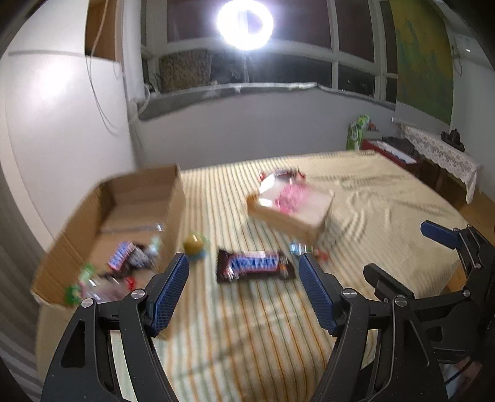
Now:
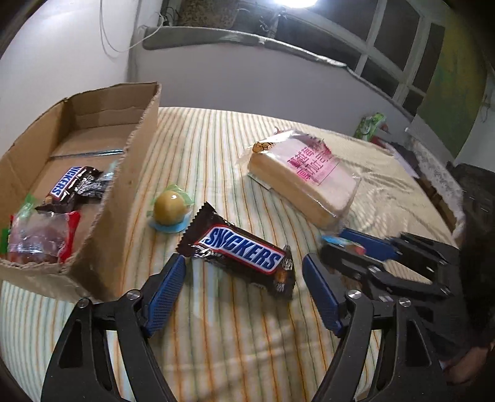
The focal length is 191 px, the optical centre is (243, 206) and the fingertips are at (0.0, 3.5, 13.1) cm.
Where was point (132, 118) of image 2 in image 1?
[161, 194]
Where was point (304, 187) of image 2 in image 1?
[285, 217]
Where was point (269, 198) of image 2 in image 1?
[267, 230]
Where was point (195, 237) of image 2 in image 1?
[222, 268]
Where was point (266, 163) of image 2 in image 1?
[258, 208]
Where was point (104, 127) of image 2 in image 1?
[140, 202]
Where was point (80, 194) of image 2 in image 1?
[133, 265]
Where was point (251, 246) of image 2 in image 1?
[258, 259]
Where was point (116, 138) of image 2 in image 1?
[151, 212]
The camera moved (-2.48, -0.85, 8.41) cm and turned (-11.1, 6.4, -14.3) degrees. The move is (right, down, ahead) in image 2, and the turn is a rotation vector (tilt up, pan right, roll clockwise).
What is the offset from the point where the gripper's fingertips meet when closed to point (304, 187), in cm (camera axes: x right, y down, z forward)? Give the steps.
Match in image 1: (285, 217)
Lens distortion: small
Without the rotation = (285, 217) rotated by (11.1, -6.4, 14.3) degrees = (264, 188)
Disparity in x = 264 - 304 = -40 px
Pixels from centre = 264 - 243 = 21 px
Depth = (focal length * move right - pixels from centre * move ahead) / disparity = (191 * (-2.48) - 21 * 8.41) / (-40) = (-473.68 - 176.61) / (-40) = -650.29 / (-40) = 16.3 cm
Right of the camera ≈ 5.4 cm
Down from the camera ≈ -1.6 cm
Offset = (right, down, depth) - fingertips = (5.4, -1.6, 16.3) - (0.0, 3.5, 13.1) = (5.4, -5.1, 3.2) cm
Between the fingers? no
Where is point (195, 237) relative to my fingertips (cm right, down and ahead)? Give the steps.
Match in image 1: (222, 268)
Lens distortion: too large to triangulate
Estimated depth ≈ 12.4 cm
Right of the camera = (x - centre x) * depth / focal length = (195 - 243) * 12.4 / 191 = -3.1 cm
Down from the camera = (y - centre y) * depth / focal length = (237 - 206) * 12.4 / 191 = 2.0 cm
Offset = (right, down, depth) - fingertips = (-3.1, 2.0, 12.4) - (0.0, 3.5, 13.1) = (-3.1, -1.5, -0.7) cm
Between the fingers? maybe
